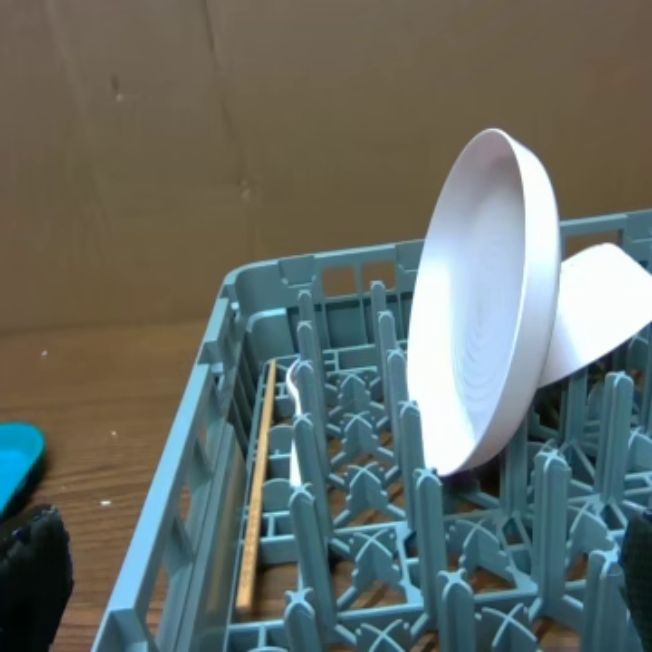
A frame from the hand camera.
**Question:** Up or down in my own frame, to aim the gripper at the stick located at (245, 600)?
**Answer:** Down

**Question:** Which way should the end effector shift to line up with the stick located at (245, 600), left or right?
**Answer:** Left

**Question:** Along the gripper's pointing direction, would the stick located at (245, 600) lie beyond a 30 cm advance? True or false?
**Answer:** False

